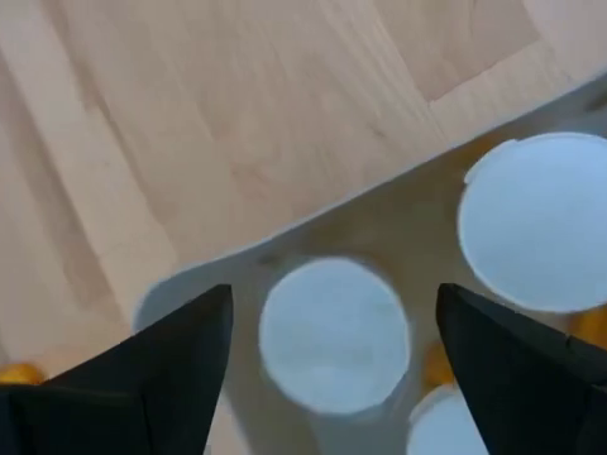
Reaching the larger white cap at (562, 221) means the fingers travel 5.5 cm to the right, 2.3 cm up and 0.2 cm back.
